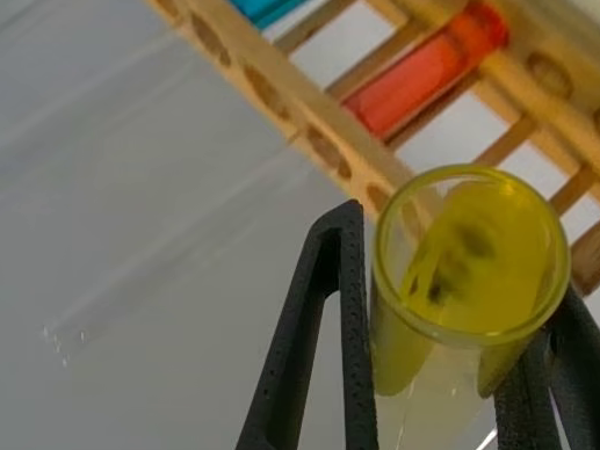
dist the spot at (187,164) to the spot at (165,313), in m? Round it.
roughly 0.09 meters
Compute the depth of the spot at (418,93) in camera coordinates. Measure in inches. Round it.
roughly 10 inches
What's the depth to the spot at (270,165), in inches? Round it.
roughly 18 inches
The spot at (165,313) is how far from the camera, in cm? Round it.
roughly 44 centimeters
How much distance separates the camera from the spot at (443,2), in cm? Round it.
roughly 27 centimeters
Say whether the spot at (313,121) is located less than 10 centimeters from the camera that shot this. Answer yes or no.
no
